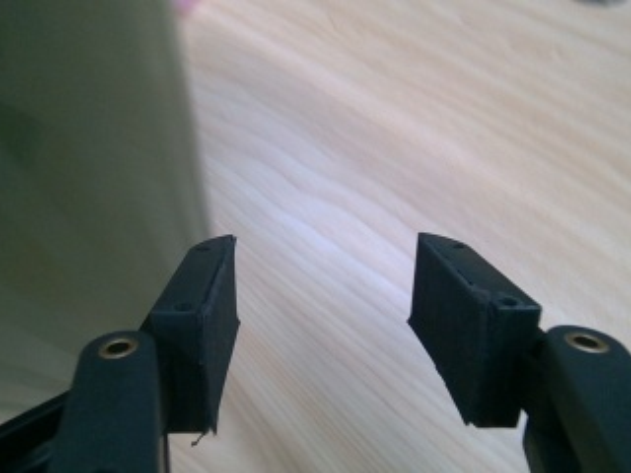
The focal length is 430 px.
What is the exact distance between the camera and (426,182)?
0.231 meters

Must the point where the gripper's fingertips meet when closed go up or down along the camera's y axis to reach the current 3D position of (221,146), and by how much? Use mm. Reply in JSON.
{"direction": "up", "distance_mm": 57}

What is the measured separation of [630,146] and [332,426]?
0.224 meters

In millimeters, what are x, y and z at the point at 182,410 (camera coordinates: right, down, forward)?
(-23, 31, 74)

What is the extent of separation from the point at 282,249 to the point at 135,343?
14.4 cm

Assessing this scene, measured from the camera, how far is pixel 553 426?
6.6 centimetres

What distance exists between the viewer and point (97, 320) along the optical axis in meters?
0.211

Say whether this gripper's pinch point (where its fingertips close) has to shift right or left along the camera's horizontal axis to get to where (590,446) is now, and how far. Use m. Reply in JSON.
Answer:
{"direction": "right", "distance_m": 0.030}

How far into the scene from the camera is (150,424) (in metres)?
0.051

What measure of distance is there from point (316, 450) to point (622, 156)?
22.4 centimetres

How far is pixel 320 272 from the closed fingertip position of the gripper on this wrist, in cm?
9.0

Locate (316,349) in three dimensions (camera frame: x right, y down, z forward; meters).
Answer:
(0.000, 0.049, 0.184)

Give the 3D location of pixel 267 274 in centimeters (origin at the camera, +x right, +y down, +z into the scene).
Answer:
(-2.3, 1.8, 20.1)

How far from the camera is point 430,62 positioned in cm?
28.3

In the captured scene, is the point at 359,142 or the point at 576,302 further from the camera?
the point at 359,142

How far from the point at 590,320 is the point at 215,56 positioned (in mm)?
261

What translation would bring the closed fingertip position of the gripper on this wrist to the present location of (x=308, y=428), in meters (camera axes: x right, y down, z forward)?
(-0.005, 0.069, 0.056)

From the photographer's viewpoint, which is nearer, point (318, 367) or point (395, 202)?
point (318, 367)

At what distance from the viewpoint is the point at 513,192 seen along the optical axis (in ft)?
0.751

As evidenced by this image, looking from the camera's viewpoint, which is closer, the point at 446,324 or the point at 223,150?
the point at 446,324

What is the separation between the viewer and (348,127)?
0.823ft

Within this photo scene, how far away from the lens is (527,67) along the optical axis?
0.924 ft

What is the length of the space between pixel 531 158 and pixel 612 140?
5.0 cm

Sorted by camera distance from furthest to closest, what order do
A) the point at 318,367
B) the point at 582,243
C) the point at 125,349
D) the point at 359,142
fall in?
the point at 359,142, the point at 582,243, the point at 318,367, the point at 125,349

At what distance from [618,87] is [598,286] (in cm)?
14.6

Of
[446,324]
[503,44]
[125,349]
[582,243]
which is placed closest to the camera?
[125,349]

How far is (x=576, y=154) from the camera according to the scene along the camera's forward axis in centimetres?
24.3
